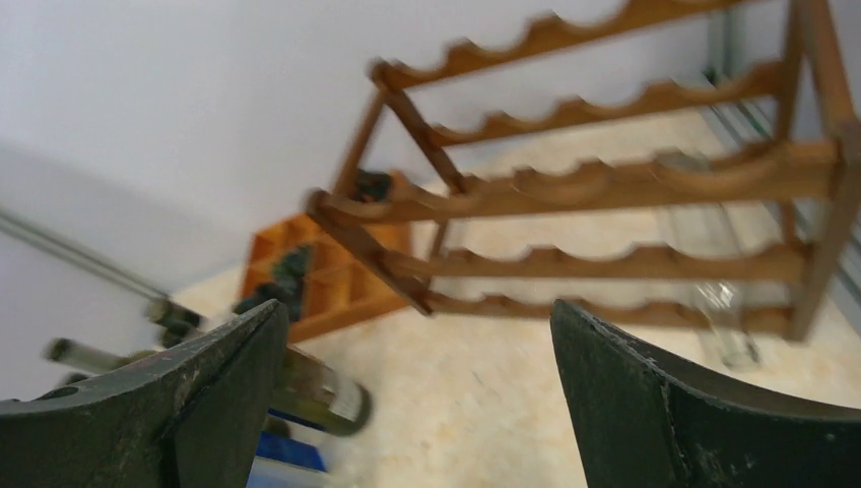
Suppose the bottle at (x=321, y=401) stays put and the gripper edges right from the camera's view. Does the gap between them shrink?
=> No.
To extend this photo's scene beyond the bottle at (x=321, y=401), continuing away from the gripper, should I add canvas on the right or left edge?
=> Left.
